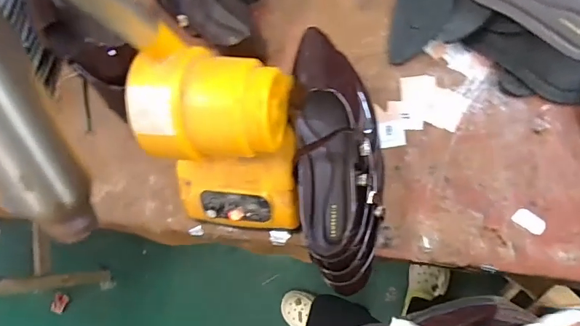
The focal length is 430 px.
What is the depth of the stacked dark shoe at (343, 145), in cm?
54.9
